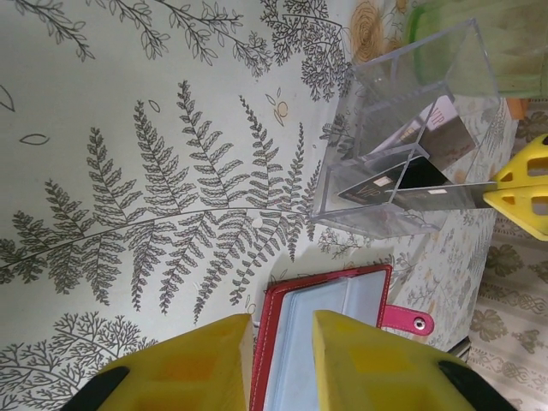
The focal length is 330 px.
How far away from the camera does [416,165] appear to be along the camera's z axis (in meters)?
0.179

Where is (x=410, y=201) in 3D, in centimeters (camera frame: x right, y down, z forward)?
(7.9, -0.3, 19.6)

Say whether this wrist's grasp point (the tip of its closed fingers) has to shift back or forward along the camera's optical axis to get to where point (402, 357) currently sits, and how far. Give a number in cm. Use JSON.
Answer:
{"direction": "back", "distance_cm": 2.5}

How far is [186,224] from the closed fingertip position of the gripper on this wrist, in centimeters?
6.5

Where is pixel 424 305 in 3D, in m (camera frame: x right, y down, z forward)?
(0.181, 0.122, 0.408)

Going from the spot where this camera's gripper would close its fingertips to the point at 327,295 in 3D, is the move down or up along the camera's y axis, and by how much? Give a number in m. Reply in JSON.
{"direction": "down", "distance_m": 0.023}

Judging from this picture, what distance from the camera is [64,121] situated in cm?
10.0

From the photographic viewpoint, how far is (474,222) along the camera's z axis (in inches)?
20.83

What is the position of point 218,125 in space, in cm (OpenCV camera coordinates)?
(-2.5, -3.4, 14.1)

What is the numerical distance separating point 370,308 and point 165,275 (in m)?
0.187

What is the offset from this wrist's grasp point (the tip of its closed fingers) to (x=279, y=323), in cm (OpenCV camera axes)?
(0.0, 3.0, 9.0)

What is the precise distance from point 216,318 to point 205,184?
66mm

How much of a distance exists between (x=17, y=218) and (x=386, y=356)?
0.106 metres

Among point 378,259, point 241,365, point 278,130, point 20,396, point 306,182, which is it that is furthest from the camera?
point 378,259

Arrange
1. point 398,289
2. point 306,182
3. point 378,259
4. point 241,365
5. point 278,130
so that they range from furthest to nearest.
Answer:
point 398,289
point 378,259
point 306,182
point 278,130
point 241,365

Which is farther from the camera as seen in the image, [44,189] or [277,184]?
[277,184]

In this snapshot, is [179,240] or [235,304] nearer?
[179,240]

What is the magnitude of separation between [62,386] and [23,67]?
10.3 centimetres

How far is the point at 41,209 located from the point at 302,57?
135 mm

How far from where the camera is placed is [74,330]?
0.113m

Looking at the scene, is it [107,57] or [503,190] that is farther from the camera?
[503,190]

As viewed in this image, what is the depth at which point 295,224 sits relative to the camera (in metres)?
0.192

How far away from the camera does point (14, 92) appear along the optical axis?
91 millimetres

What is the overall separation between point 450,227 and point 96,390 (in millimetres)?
456

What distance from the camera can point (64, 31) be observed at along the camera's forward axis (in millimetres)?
96

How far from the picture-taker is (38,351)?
106 mm

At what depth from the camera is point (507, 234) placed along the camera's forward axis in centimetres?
68.3
